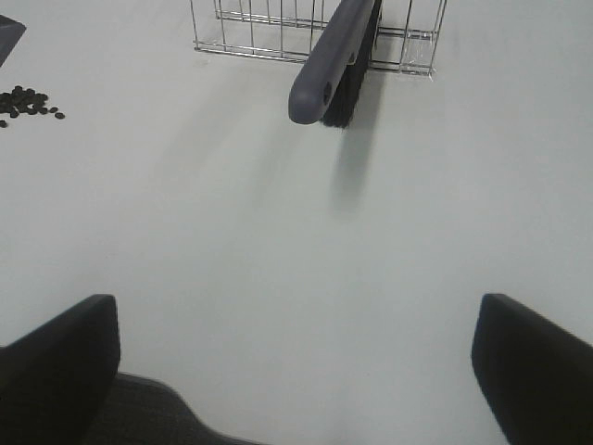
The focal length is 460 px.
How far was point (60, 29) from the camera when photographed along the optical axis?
2.008 ft

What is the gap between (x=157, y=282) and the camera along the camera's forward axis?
1.258 feet

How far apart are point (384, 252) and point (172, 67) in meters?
0.349

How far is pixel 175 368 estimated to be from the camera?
341mm

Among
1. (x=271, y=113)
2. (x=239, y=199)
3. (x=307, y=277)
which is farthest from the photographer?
(x=271, y=113)

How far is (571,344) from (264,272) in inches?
12.23

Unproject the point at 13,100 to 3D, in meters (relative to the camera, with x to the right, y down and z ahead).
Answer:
(-0.314, -0.118, 0.520)

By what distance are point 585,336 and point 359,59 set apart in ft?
1.100

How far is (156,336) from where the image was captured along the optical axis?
1.168 ft

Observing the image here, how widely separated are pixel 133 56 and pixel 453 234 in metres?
0.434

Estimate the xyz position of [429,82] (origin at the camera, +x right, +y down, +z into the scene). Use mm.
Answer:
(158, -148, 555)

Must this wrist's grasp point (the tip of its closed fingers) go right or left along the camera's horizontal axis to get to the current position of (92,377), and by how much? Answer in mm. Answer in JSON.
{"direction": "left", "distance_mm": 46}

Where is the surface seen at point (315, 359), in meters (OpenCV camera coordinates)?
(0.014, 0.113, 0.345)

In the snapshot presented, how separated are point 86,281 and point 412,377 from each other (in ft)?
0.881

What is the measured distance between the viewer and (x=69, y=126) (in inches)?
19.61

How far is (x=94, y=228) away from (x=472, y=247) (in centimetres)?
33.4

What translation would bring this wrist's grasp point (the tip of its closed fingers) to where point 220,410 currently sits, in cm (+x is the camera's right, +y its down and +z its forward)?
(-5.3, 11.0, 20.3)

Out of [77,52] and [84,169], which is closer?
[84,169]

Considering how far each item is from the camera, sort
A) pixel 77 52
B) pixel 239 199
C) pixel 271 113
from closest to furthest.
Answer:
1. pixel 239 199
2. pixel 271 113
3. pixel 77 52

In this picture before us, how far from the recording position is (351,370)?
1.118 ft

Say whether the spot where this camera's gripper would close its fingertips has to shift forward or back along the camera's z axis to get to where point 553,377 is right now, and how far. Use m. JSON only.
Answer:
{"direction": "back", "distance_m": 0.031}

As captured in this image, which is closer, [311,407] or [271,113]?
[311,407]

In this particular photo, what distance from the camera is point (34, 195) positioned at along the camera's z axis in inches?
17.31

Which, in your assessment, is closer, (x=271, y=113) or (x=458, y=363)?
(x=458, y=363)

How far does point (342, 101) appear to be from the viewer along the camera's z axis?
487mm

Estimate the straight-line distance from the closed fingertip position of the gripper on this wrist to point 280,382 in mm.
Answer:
235

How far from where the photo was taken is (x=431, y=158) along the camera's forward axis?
474 millimetres
